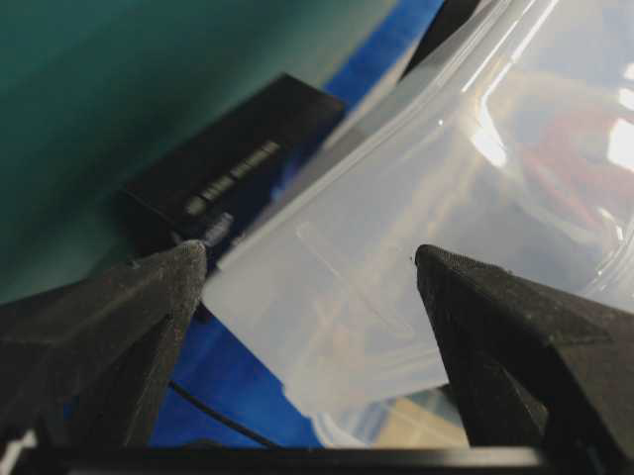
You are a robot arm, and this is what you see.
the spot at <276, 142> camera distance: 36 centimeters
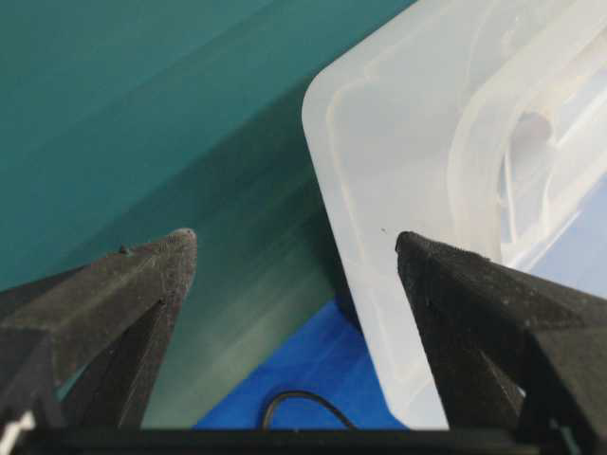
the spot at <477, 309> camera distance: 11 centimeters
